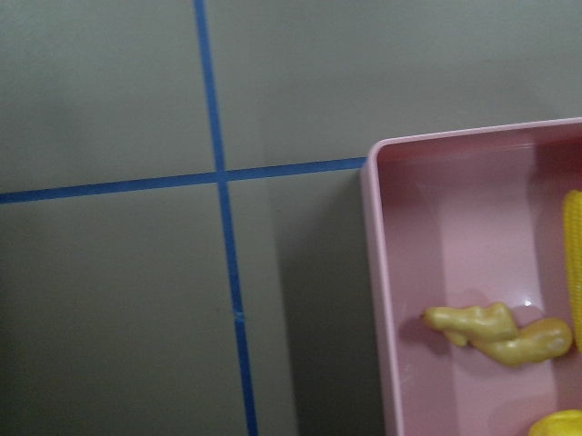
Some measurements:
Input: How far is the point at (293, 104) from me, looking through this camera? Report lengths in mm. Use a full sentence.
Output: Measured from the camera, the point at (293, 104) is 397 millimeters away.
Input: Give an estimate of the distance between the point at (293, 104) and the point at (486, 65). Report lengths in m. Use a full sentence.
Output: The real-world distance between the point at (293, 104) and the point at (486, 65) is approximately 0.184 meters.
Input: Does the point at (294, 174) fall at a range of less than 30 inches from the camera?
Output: Yes
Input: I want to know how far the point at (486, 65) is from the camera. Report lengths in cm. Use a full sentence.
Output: In this image, the depth of the point at (486, 65) is roughly 39.4 centimeters.
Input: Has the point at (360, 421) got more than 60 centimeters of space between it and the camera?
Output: No
